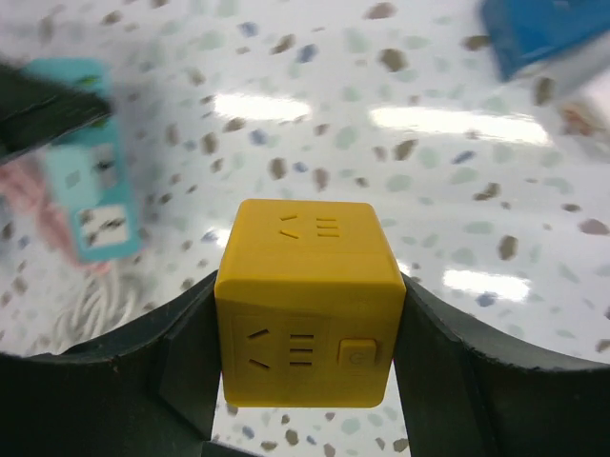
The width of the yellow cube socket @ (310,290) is 6 centimeters.
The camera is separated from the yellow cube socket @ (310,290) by 11 centimeters.
